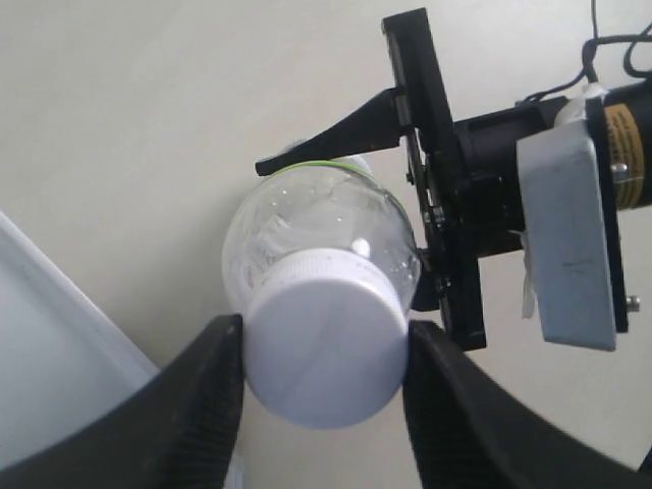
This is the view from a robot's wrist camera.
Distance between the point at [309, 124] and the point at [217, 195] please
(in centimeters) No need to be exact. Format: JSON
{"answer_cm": 8}

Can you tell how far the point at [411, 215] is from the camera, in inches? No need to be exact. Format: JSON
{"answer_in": 15}

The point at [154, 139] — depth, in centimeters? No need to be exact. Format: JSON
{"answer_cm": 32}

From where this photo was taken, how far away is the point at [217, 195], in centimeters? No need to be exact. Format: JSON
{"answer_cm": 33}

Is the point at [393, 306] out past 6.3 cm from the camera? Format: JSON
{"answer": true}

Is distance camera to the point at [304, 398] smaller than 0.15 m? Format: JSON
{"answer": true}

